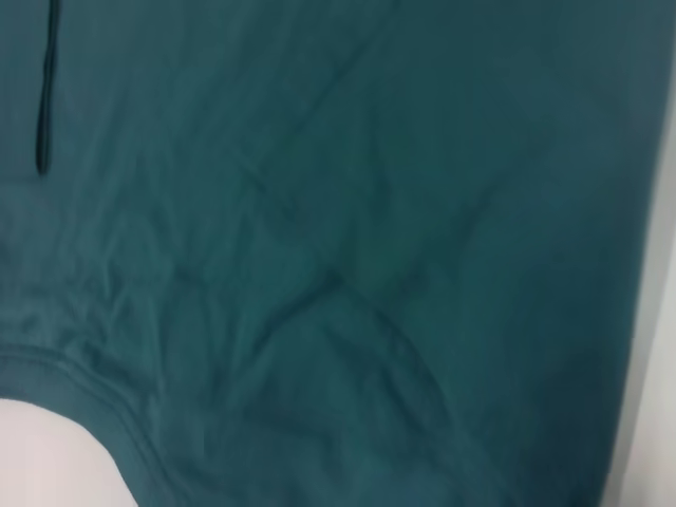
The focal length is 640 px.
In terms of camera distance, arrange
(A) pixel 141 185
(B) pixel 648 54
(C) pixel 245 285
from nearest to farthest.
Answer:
(B) pixel 648 54 → (C) pixel 245 285 → (A) pixel 141 185

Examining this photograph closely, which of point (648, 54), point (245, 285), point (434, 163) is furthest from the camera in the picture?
point (245, 285)

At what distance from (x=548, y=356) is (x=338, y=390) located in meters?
0.078

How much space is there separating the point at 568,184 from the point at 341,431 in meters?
0.117

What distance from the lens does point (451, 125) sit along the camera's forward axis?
22.3cm

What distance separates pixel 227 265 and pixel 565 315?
138 mm

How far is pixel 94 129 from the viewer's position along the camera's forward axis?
320 millimetres

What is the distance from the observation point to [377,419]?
0.751ft

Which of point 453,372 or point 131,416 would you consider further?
point 131,416

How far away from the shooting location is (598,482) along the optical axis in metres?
0.193

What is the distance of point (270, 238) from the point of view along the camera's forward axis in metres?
0.259

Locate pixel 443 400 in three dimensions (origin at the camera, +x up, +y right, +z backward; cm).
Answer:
(-4.9, 3.3, -21.7)

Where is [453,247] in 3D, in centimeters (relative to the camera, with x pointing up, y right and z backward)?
(0.3, 3.7, -21.9)

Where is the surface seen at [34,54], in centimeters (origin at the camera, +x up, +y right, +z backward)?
(10.9, -16.7, -34.9)

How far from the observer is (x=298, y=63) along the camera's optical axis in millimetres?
259

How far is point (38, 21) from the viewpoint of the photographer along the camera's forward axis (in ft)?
1.145

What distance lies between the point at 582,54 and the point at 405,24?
0.066 metres

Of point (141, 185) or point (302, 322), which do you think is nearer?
point (302, 322)

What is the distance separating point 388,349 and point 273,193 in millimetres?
80

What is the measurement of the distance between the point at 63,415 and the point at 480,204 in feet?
0.753

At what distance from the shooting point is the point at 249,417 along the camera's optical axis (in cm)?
25.6

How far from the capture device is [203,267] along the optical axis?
0.275 metres

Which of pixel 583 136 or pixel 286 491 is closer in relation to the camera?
pixel 583 136
